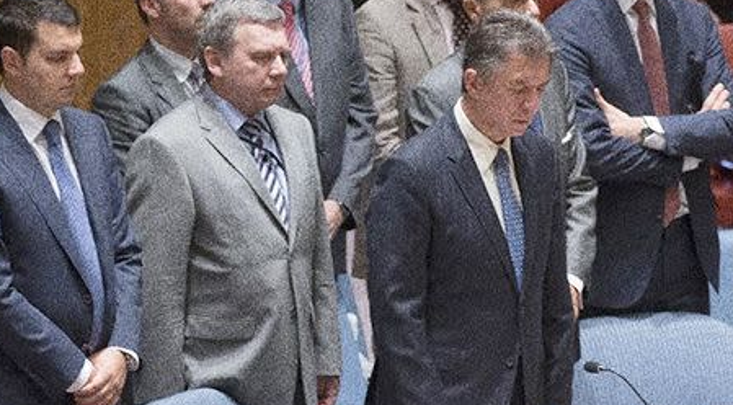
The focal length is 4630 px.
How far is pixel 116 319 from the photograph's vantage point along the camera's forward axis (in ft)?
33.0

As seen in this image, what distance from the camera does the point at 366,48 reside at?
42.0ft

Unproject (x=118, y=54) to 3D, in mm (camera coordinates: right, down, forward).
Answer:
(-963, -573, 17964)

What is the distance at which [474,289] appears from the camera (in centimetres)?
992

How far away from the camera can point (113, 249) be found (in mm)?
10109

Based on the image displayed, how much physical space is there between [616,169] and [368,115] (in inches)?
30.9

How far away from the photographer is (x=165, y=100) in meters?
11.2

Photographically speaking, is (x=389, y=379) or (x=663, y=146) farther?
(x=663, y=146)

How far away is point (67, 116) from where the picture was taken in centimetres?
1017

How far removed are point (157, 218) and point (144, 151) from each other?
155mm

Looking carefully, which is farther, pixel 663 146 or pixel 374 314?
pixel 663 146

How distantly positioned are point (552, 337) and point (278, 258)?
649mm

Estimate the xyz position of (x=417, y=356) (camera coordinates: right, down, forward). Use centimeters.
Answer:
(11, 33, 976)

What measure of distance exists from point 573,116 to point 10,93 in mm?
2203

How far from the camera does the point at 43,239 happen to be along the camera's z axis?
981 centimetres

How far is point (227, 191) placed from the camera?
10285mm

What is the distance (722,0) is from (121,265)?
8.03m

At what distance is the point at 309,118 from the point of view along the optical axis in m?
12.2

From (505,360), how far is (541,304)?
0.69 feet

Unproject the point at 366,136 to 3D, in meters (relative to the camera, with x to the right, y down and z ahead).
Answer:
(0.00, -0.18, 12.38)
